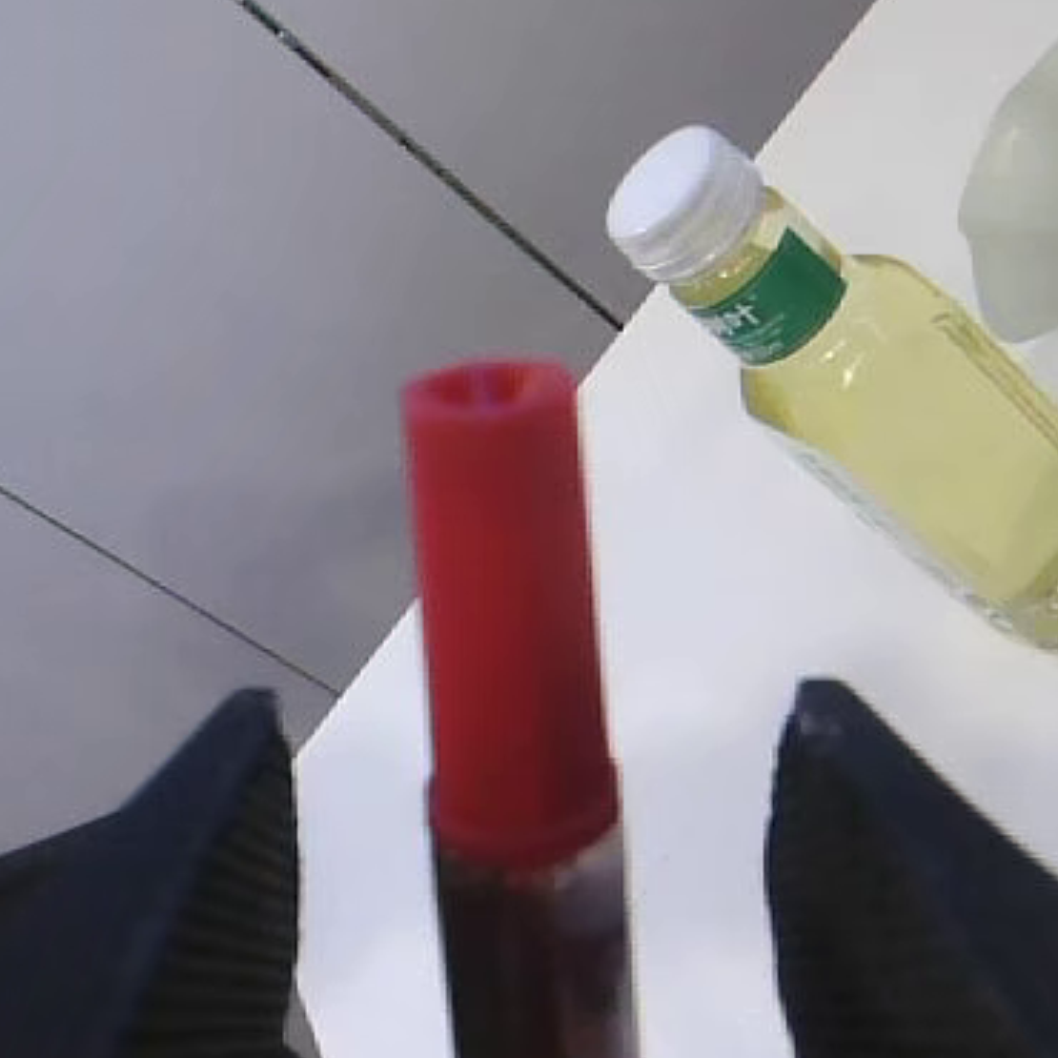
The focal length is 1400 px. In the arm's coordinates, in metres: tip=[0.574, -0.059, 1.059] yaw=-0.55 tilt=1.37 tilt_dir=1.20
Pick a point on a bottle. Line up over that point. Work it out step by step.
Bottle: at (870, 376)
Going straight down, the gripper lands: below the image
Offset right in the image ~ -0.018 m
Offset up in the image ~ 0.234 m
Image right, in the arm's axes = (cos(yaw), sin(yaw)) = (cos(-0.55), sin(-0.55)) = (0.853, -0.523)
Image up, in the arm's axes = (-sin(yaw), cos(yaw)) = (0.523, 0.853)
Move = offset right * image right + offset up * image up = -0.018 * (0.853, -0.523) + 0.234 * (0.523, 0.853) = (0.107, 0.209) m
New position = tip + move = (0.574, -0.059) + (0.107, 0.209) = (0.681, 0.150) m
Distance to move = sqrt(0.107**2 + 0.209**2) = 0.235 m
Already lined up (within 0.02 m)? 0.235 >= 0.02, so no
